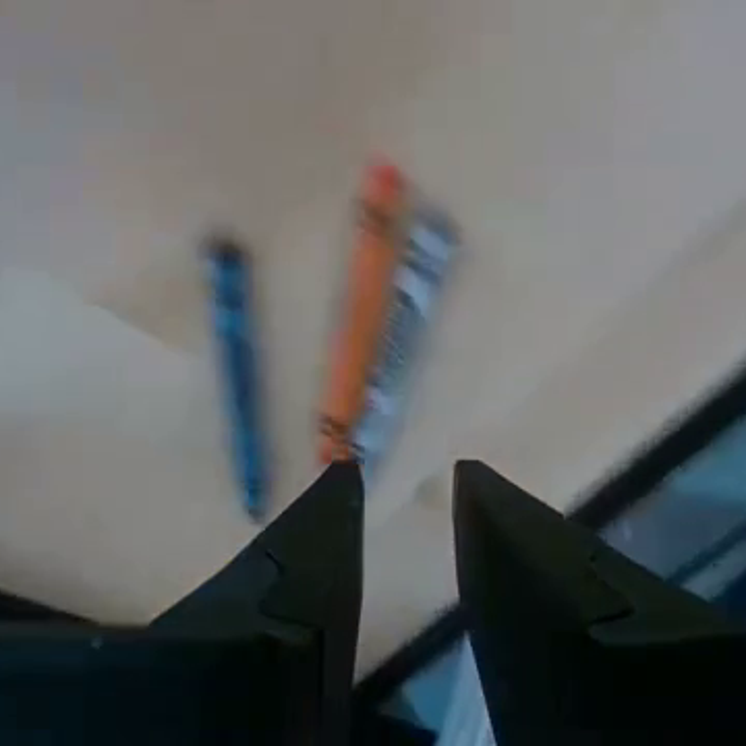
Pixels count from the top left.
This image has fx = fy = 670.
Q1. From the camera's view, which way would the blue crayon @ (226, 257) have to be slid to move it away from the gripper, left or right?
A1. Left

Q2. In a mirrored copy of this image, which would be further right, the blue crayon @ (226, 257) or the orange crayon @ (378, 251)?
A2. The blue crayon

